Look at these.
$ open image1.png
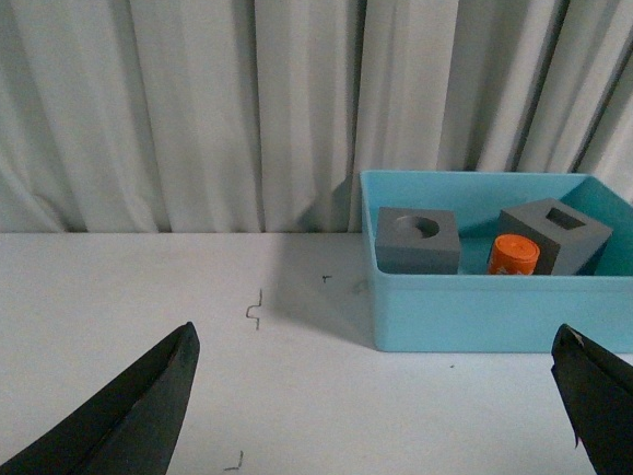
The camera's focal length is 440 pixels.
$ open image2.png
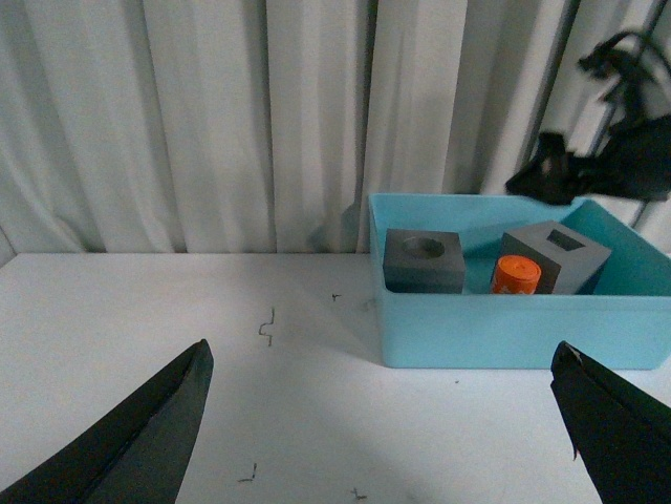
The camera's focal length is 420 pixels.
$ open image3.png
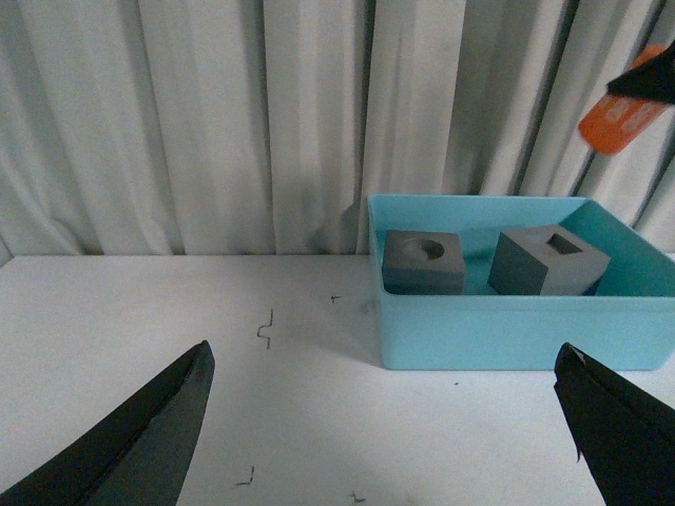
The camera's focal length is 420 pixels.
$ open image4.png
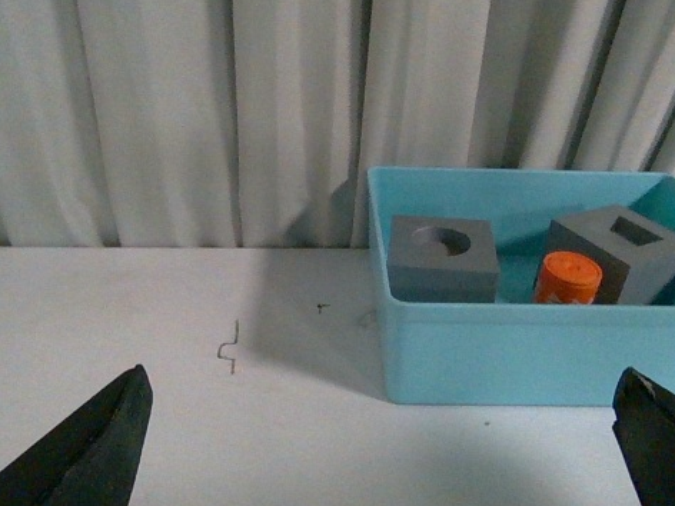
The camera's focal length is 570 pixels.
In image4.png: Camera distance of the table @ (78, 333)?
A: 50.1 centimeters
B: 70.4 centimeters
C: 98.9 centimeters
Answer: A
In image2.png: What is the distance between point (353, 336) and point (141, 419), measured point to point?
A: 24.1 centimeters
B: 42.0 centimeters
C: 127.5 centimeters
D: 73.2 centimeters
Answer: B
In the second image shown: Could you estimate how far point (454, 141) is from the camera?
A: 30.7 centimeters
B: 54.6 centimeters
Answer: B
